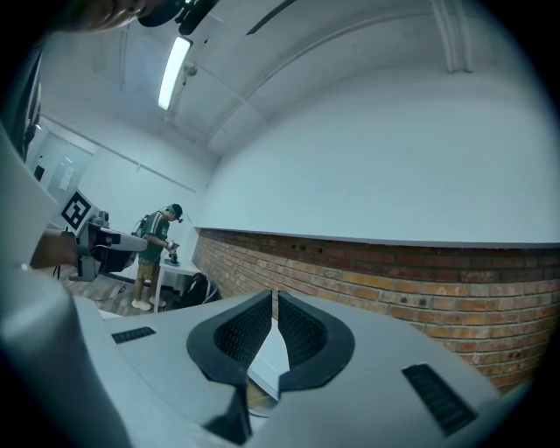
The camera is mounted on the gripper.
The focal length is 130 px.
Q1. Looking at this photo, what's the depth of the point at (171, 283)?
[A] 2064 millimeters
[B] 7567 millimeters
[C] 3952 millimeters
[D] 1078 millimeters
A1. A

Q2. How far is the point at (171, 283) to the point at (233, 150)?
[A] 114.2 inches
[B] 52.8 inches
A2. A

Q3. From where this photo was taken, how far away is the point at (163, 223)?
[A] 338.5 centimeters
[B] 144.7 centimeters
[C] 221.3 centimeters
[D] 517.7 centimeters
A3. B

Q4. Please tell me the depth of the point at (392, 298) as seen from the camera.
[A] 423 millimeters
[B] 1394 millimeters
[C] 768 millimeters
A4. A

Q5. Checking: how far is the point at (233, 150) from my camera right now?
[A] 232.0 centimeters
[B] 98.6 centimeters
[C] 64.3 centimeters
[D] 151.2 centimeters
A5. A

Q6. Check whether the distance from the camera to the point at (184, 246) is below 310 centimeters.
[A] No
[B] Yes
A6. B

